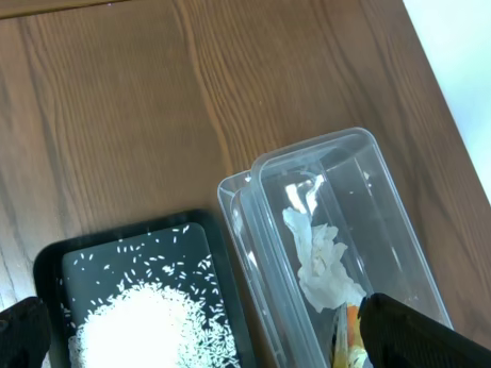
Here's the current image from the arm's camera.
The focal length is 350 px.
In this image, the black tray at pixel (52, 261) sits on the gripper's left.
The camera's distance to the black tray comes out to 363 millimeters.
